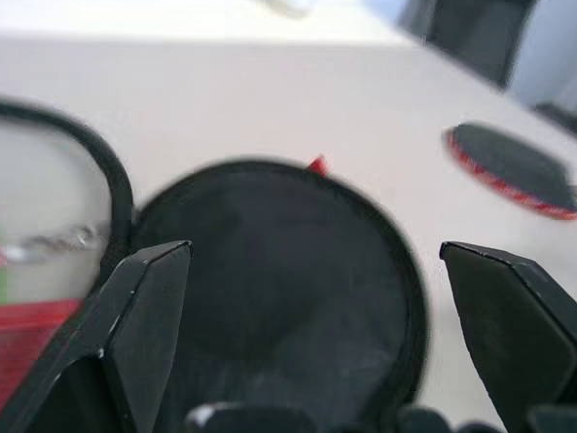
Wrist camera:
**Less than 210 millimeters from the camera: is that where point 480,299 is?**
yes

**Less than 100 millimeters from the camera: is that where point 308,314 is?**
no

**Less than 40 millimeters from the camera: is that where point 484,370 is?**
no

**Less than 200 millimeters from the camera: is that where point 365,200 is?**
no

